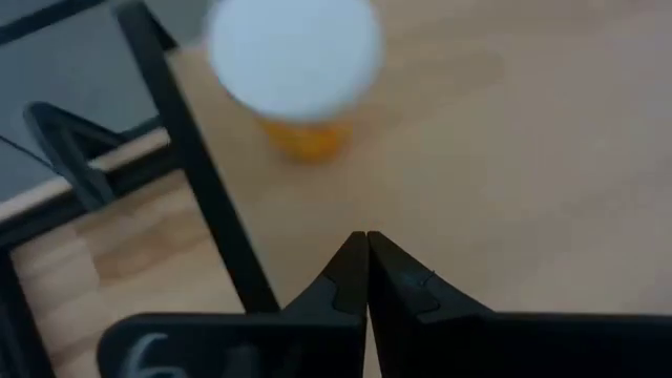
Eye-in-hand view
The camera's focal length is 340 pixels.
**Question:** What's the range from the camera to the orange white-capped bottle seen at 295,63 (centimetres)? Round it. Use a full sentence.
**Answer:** Looking through the camera, the orange white-capped bottle seen at 295,63 is about 8 cm away.

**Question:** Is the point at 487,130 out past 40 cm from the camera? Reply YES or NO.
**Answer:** NO

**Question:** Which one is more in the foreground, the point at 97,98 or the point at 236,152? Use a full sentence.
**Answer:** When the point at 97,98 and the point at 236,152 are compared by distance to the camera, the closer is the point at 236,152.

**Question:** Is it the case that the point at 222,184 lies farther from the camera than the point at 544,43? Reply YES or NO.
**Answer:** NO

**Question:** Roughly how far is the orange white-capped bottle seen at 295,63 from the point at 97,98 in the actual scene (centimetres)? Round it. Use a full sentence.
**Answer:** A straight line from the orange white-capped bottle seen at 295,63 to the point at 97,98 would be 148 cm long.

